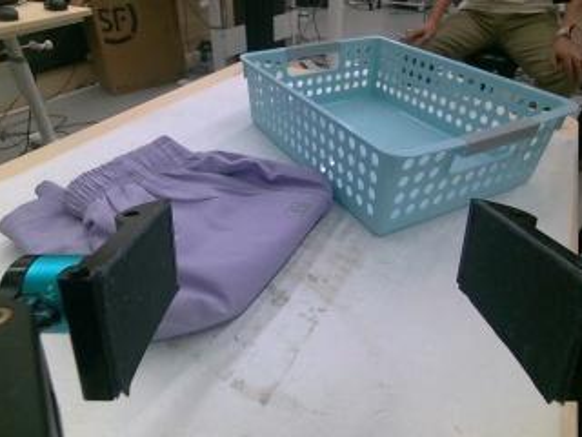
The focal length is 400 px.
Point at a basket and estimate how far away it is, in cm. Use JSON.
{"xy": [424, 132], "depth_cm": 48.8}
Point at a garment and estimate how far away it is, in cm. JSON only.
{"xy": [517, 28], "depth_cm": 147.5}
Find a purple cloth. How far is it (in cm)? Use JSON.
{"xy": [250, 203], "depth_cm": 35.4}
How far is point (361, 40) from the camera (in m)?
0.531
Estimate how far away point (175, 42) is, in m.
2.646
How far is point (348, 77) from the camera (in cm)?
55.1
